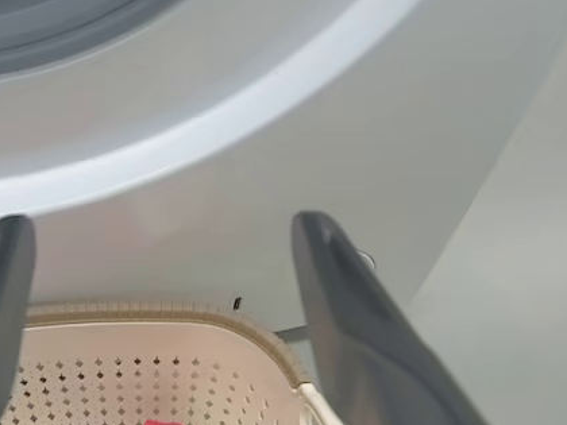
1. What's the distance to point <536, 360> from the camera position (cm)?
It's about 54.3 centimeters away.
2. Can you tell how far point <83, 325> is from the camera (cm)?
35.0 centimeters.
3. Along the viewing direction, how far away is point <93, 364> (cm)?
Roughly 37.4 centimeters.
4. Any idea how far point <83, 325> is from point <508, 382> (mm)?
Just about 320 millimeters.
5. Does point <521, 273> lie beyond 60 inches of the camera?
no
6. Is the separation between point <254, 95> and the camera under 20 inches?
yes
